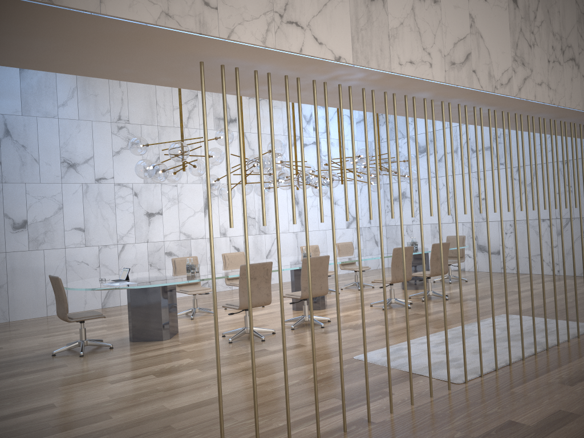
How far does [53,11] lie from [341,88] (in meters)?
1.96

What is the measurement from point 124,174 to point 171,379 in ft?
21.0

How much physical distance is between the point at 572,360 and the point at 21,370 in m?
5.80

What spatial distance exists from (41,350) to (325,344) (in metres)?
3.74

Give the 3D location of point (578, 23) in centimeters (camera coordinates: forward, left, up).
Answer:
(540, -305, 209)

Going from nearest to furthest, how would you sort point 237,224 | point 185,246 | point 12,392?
point 12,392, point 185,246, point 237,224

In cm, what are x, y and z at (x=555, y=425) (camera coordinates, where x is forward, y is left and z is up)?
(344, -179, -140)

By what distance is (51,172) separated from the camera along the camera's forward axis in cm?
961

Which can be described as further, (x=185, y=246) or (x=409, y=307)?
(x=185, y=246)

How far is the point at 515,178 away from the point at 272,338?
803 centimetres

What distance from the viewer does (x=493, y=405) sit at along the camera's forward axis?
3.86m

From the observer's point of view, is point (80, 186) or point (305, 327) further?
point (80, 186)

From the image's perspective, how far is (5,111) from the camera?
919 cm

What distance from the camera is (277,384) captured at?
467 centimetres

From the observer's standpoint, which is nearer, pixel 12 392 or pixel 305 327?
pixel 12 392

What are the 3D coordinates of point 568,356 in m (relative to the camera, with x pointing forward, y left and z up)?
(5.01, -2.74, -1.36)

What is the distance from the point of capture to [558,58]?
16.7 feet

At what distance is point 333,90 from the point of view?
398 centimetres

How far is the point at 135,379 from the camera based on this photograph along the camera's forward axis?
507cm

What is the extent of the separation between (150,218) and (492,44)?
8.08 m

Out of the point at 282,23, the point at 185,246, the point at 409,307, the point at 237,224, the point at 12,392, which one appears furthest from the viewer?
the point at 237,224

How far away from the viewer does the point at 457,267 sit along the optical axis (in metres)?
13.2

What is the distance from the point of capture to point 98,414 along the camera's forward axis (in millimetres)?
4137
